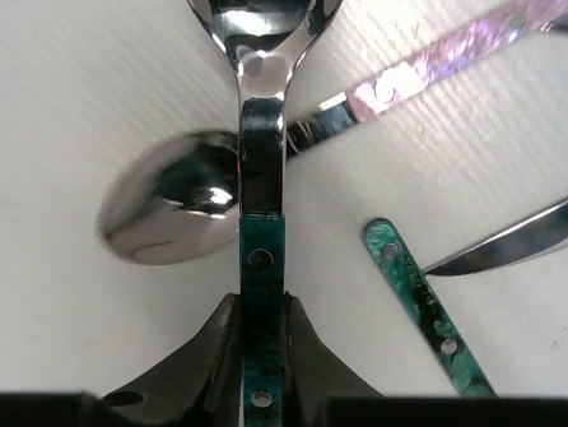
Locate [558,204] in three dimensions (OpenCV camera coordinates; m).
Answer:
(0.103, -0.003, 0.186)

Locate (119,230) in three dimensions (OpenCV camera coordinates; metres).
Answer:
(-0.059, 0.006, 0.180)

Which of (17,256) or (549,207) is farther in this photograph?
(17,256)

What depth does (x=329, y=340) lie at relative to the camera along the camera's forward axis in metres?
0.206

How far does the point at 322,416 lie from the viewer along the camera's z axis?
0.033 m

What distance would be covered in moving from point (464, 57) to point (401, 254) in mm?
73

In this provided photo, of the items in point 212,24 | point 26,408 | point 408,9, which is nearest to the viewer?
point 26,408

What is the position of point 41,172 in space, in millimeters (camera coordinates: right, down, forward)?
(-97, -16, 200)

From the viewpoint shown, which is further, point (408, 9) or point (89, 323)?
point (89, 323)

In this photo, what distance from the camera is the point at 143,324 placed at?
0.211 meters

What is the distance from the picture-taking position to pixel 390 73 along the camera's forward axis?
18.1 cm

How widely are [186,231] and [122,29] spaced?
0.252 ft

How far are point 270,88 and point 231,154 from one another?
0.168 feet

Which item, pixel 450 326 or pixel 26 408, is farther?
pixel 450 326

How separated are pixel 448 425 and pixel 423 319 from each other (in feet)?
0.562

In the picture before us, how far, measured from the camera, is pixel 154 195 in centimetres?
17.7

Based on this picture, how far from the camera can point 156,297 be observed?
208 mm

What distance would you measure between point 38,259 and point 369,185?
0.140 meters

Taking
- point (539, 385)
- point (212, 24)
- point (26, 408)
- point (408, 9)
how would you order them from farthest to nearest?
point (539, 385)
point (408, 9)
point (212, 24)
point (26, 408)

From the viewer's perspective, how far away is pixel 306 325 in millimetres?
114

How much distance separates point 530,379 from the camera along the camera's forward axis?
0.203m

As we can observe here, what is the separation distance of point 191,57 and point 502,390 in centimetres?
18.3

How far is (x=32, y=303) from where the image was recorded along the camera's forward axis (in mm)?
213
